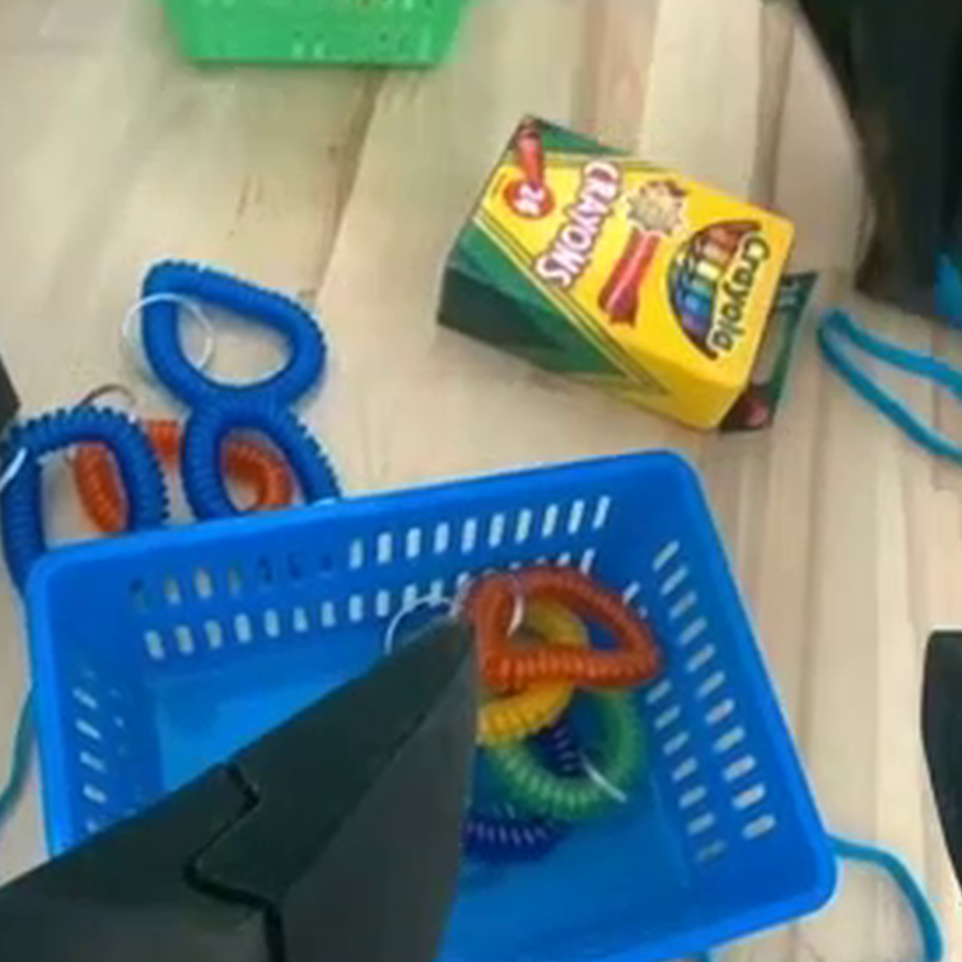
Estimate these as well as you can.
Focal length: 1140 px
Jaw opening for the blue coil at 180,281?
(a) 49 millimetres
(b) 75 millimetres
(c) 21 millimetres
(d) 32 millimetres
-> (a)
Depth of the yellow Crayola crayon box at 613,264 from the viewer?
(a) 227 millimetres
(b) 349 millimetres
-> (b)
